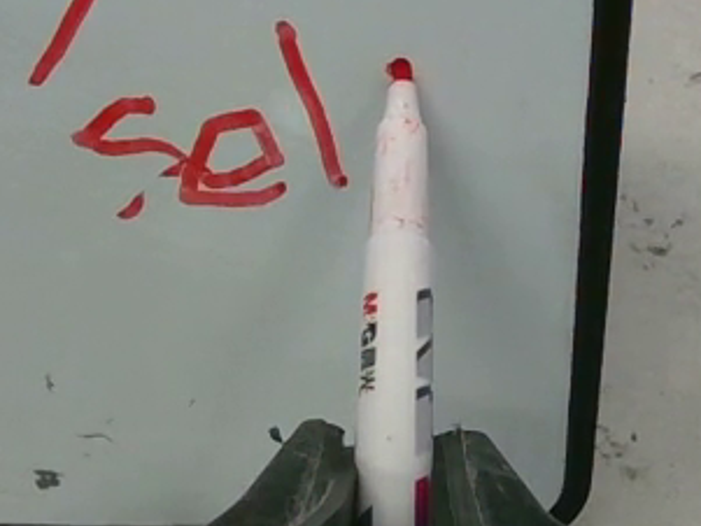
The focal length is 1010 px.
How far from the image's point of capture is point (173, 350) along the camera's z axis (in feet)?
0.65

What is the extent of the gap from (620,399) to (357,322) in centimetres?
9.4

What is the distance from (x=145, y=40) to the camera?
0.17m

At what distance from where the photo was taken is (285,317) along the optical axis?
19.0 cm

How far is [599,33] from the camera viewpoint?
6.02 inches

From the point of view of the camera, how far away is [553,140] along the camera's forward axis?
164 millimetres

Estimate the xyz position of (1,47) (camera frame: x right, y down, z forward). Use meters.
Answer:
(-0.056, -0.035, 0.169)

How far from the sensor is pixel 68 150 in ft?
0.58

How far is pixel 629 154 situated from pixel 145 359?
146mm

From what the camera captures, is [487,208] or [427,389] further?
[487,208]

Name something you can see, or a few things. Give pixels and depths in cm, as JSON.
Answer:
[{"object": "white red-tipped marker", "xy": [392, 299], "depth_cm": 13.7}]

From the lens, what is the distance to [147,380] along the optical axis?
0.664 feet

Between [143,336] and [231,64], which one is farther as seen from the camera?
[143,336]

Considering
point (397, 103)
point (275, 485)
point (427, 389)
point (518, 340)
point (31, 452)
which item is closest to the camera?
point (275, 485)

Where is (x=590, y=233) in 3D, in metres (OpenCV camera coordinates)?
(0.041, -0.005, 0.172)

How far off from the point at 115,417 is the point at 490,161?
95mm

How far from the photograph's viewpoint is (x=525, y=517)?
0.10 meters

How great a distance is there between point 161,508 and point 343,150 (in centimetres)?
9.7
